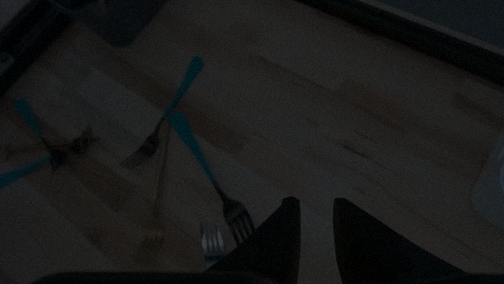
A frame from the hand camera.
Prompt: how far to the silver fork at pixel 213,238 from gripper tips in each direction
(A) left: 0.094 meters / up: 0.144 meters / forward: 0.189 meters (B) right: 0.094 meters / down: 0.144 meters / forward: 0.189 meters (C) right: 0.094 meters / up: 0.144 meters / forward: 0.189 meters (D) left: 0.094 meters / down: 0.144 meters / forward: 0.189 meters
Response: (D)

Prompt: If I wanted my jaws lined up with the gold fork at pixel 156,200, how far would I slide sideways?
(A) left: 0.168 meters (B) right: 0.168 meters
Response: (A)

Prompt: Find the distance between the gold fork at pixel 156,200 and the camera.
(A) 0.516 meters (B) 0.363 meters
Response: (B)

